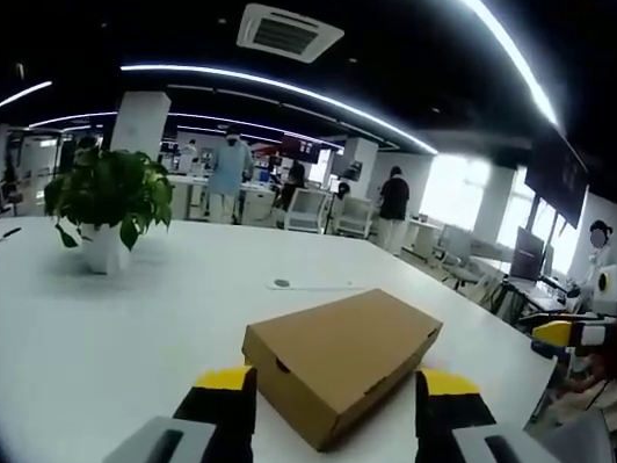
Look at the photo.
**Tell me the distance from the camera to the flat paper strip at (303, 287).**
2.0 ft

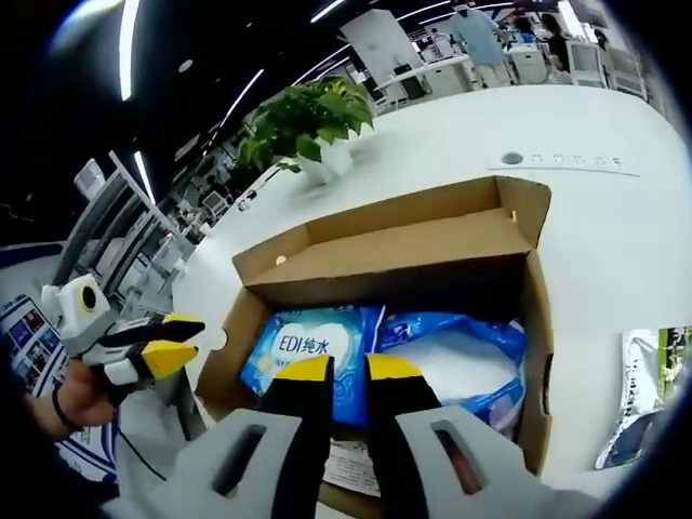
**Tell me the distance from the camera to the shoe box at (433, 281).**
0.5 ft

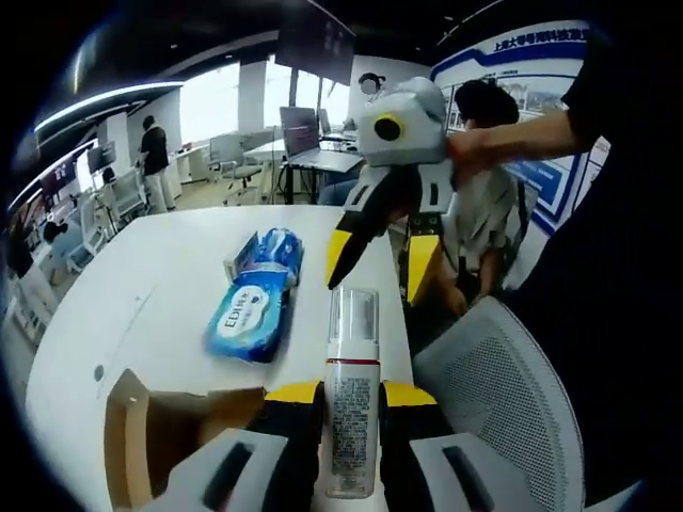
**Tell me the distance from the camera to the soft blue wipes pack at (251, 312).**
1.0 ft

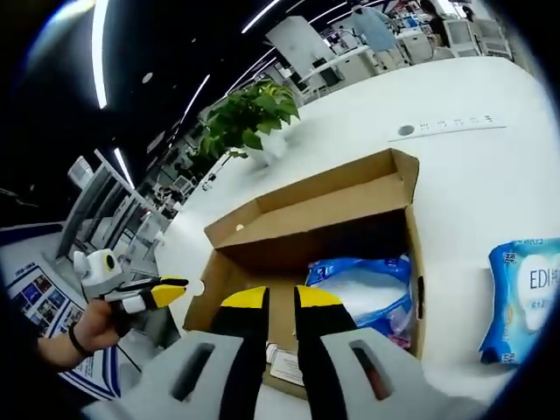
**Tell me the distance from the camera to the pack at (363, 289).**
0.5 ft

